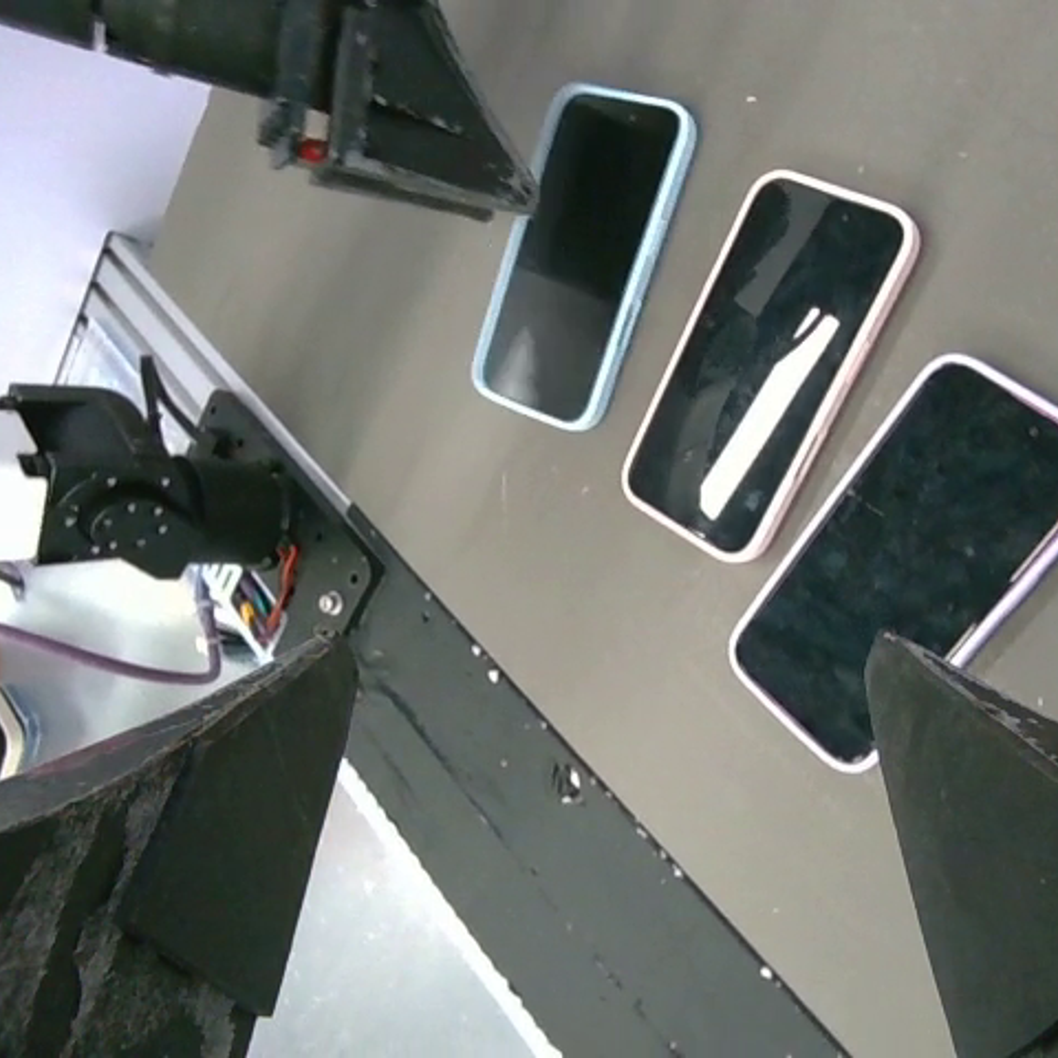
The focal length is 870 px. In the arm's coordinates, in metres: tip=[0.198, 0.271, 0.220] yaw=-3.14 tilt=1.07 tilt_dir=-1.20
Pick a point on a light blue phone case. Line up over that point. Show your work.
Light blue phone case: pixel (679, 164)
Spot straight below the gripper: (917, 630)
Gap right in the picture ≈ -0.094 m
Gap up in the picture ≈ 0.202 m
Picture right, in the arm's axes = (cos(yaw), sin(yaw)) = (cos(-3.14), sin(-3.14)) = (-1.000, -0.002)
Picture up, in the arm's axes = (-sin(yaw), cos(yaw)) = (0.002, -1.000)
Move = gap right * picture right + gap up * picture up = -0.094 * (-1.000, -0.002) + 0.202 * (0.002, -1.000) = (0.094, -0.202) m
Target = tip + move = (0.198, 0.271) + (0.094, -0.202) = (0.292, 0.069) m
Distance to move = sqrt(0.094^2 + (-0.202)^2) = 0.223 m
Lined up to begin with (within 0.02 m)? 0.223 >= 0.02, so no
